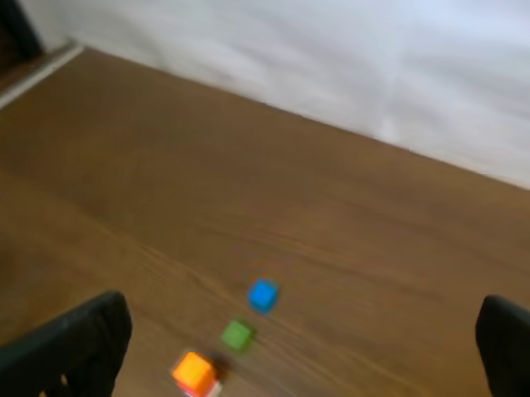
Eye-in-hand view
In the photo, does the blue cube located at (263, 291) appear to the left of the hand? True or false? True.
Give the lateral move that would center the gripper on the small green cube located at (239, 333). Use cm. 7.4 cm to the left or so.
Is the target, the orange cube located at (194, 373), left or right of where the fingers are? Left, I think.
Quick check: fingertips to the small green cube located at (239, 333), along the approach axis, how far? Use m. Looks like 0.217 m.
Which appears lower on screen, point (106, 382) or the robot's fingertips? Point (106, 382) is lower in the image.
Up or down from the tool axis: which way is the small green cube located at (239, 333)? Shift down.
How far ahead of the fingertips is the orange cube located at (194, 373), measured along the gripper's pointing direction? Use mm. Still 149 mm.
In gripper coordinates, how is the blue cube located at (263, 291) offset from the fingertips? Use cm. Move 5.1 cm to the left, 24.3 cm down and 27.3 cm forward.
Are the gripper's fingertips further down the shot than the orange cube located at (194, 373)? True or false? False.
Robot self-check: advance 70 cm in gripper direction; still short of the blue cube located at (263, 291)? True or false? False.
